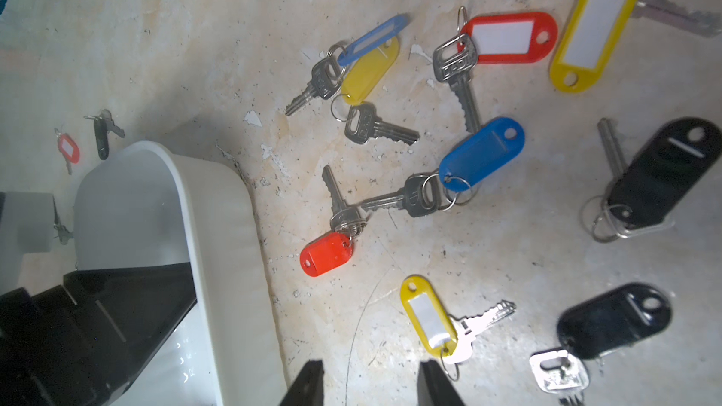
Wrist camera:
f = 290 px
Query: How far do you have to raise or lower the gripper, in its own frame, to point straight at the plastic tag at pixel 493,146 (m)?
Result: up by 0.049 meters
Query: How far do you have to raise or lower the gripper, in its own frame, to point straight at the black-tagged key at pixel 677,157 (m)?
Result: up by 0.052 meters
Query: Determine the axial distance between the fingertips and the plastic tag at pixel 493,146. In m, please.
Result: 0.092 meters
Query: sideways offset the plastic tag at pixel 493,146 vs gripper
In m, please.
Result: right by 0.071 meters
Query: What's the camera's distance to the black-tagged key at pixel 677,157 (m)?
Result: 0.127 meters
Query: Along the line the hand is pointing, how far ahead of the fingertips does the red-tagged key at pixel 327,253 lie (m)?
Result: 0.112 meters
Query: Sideways, where's the black-tagged key at pixel 677,157 compared to the fingertips (m)?
Result: right by 0.139 meters
Query: To get my fingers lined up with the red-tagged key at pixel 327,253, which way and how far do I move sideways (m)?
Result: left by 0.023 meters
